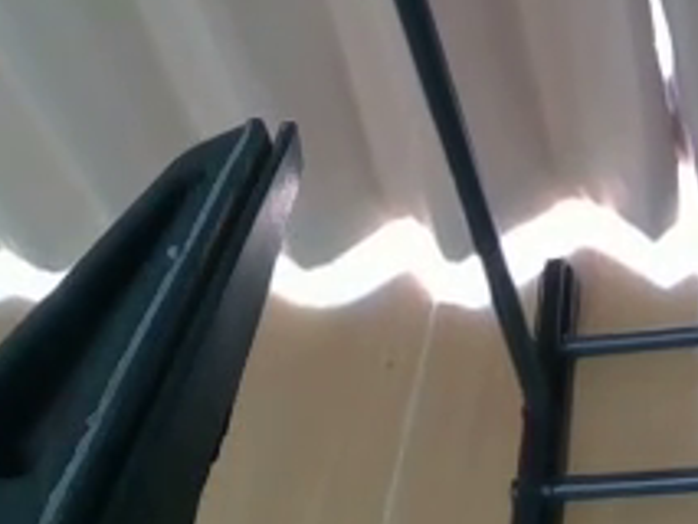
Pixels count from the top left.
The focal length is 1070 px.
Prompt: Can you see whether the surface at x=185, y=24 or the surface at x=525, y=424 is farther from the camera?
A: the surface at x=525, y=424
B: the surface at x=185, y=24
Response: B

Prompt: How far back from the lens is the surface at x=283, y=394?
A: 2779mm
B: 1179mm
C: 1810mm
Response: B

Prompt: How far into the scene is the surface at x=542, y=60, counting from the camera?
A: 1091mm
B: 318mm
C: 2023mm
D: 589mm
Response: A

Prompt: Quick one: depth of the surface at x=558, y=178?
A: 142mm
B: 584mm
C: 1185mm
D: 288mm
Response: C

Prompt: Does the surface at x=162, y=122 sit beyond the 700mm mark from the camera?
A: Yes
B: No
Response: A

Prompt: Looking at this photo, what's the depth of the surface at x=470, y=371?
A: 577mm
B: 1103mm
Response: B

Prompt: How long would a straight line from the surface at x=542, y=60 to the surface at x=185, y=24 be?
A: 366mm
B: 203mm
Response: A

